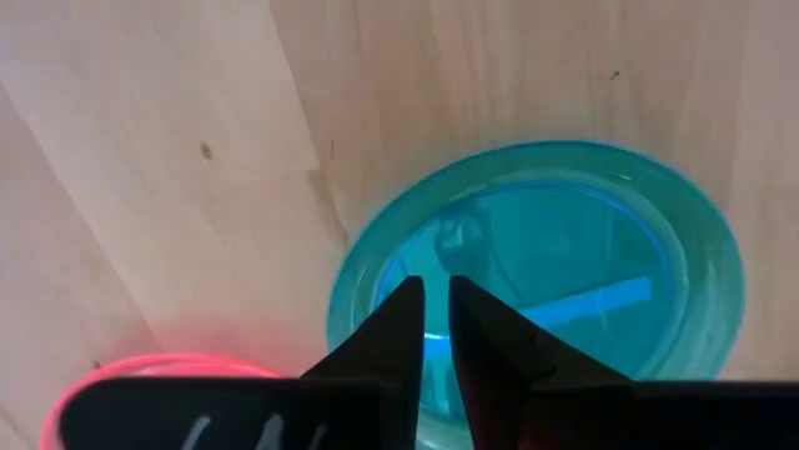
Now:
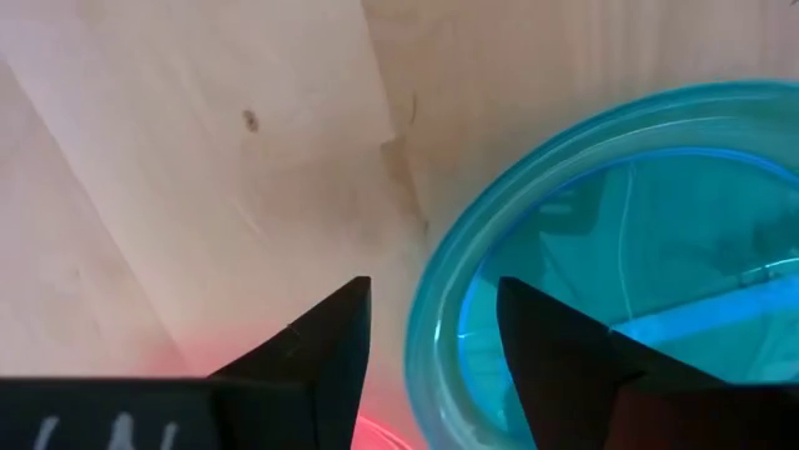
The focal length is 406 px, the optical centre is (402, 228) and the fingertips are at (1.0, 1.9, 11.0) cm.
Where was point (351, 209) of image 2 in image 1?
[285, 221]
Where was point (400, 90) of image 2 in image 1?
[320, 134]
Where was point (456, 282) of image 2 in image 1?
[365, 276]
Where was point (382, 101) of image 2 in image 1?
[307, 139]
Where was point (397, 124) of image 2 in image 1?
[319, 156]
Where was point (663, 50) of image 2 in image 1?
[519, 109]
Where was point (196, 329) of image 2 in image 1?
[167, 315]
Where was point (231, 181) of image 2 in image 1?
[191, 197]
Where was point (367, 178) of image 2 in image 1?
[297, 196]
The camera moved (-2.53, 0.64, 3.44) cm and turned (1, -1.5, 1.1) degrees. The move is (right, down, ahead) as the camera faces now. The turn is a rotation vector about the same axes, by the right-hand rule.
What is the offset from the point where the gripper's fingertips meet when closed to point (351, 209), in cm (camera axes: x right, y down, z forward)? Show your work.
Same point in image 1: (285, 221)
Lens distortion: small
Without the rotation = (285, 221) rotated by (-1, 1.5, -1.1) degrees = (296, 230)
Shift in x = 296 - 351 = -55 px
Pixels from centre = 296 - 402 = -106 px
Depth = (focal length · move right - pixels from centre · move ahead) / shift = (406 · (-2.53) - (-106) · 3.44) / (-55) = (-1027.18 - (-364.64)) / (-55) = -662.54 / (-55) = 12.0 cm
Right of the camera = (x - centre x) · depth / focal length = (351 - 402) · 12.0 / 406 = -1.5 cm
Down from the camera = (y - centre y) · depth / focal length = (209 - 228) · 12.0 / 406 = -0.6 cm
From the fingertips = (right, down, depth) - fingertips = (-1.5, -0.6, 12.0) - (1.0, 1.9, 11.0) = (-2.5, -2.5, 1.0) cm
Between the fingers? no
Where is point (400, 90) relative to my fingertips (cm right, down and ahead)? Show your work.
Same point in image 1: (320, 134)
Lens distortion: small
Without the rotation = (320, 134) rotated by (-1, 1.5, -1.1) degrees = (330, 143)
Shift in x = 330 - 400 = -70 px
Pixels from centre = 330 - 402 = -72 px
Depth = (focal length · move right - pixels from centre · move ahead) / shift = (406 · (-2.53) - (-72) · 3.44) / (-70) = (-1027.18 - (-247.68)) / (-70) = -779.5 / (-70) = 11.1 cm
Right of the camera = (x - centre x) · depth / focal length = (400 - 402) · 11.1 / 406 = -0.1 cm
Down from the camera = (y - centre y) · depth / focal length = (90 - 228) · 11.1 / 406 = -3.8 cm
From the fingertips = (right, down, depth) - fingertips = (-0.1, -3.8, 11.1) - (1.0, 1.9, 11.0) = (-1.1, -5.7, 0.1) cm
Between the fingers? no
